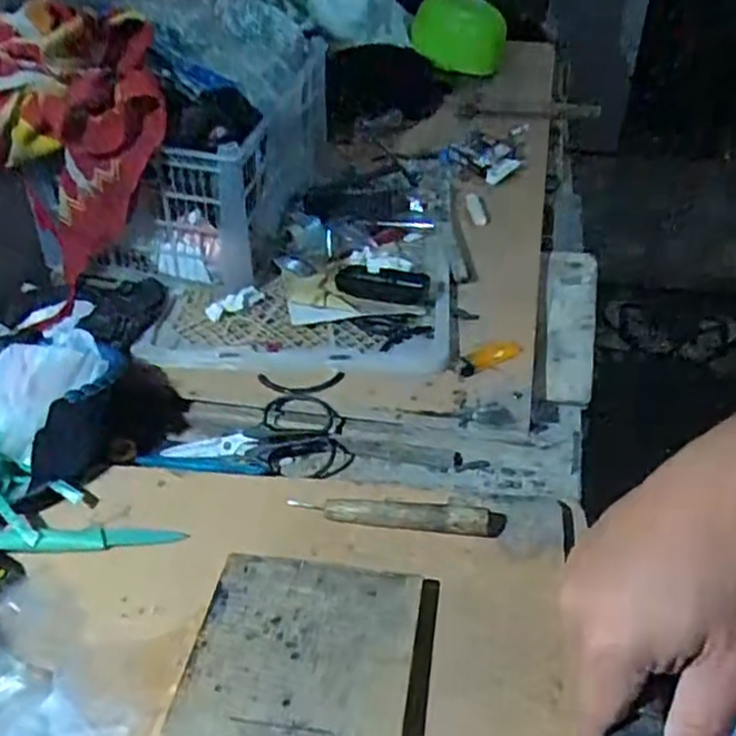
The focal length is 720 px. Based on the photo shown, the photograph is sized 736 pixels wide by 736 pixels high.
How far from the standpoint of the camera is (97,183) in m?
0.793

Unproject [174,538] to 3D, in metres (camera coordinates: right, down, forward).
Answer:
(-0.173, 0.152, 0.642)

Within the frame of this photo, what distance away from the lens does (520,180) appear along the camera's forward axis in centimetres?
111.1

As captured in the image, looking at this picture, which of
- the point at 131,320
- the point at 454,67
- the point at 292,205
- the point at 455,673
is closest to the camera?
the point at 455,673

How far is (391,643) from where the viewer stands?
1.711 ft

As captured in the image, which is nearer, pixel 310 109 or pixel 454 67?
pixel 310 109

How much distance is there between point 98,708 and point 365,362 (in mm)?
410

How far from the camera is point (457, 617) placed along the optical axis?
56.1 cm

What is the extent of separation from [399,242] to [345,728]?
64.9 cm

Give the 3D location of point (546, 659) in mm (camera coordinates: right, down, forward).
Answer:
(131, 215, 528)

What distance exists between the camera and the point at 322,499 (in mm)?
656

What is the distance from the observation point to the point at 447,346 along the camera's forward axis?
2.561 ft

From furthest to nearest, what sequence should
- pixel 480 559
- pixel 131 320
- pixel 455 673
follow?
pixel 131 320 → pixel 480 559 → pixel 455 673

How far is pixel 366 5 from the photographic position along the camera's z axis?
1.383 m

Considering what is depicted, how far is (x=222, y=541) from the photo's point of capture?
0.632m

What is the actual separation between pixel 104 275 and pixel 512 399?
0.525 metres

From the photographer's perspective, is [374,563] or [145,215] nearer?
[374,563]

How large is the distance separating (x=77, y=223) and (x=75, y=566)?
1.400ft

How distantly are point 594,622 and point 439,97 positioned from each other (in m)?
1.354

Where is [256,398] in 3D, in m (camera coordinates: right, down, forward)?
(-0.118, 0.032, 0.764)

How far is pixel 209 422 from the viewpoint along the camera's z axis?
2.508ft

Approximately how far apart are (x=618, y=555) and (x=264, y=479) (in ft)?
1.424
